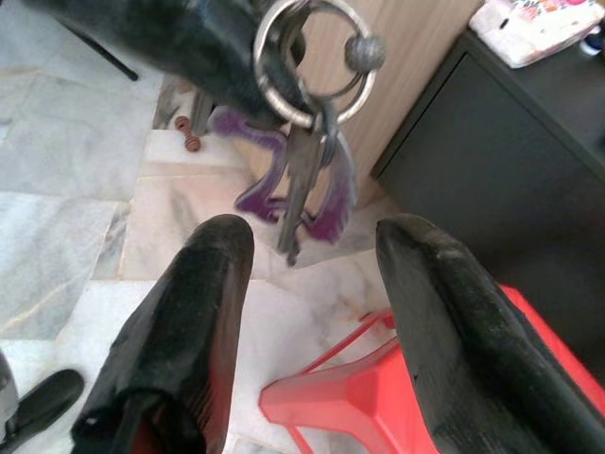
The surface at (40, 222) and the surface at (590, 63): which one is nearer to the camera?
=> the surface at (590, 63)
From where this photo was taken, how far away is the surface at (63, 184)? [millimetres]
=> 862 mm
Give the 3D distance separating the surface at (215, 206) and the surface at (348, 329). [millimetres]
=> 424 mm
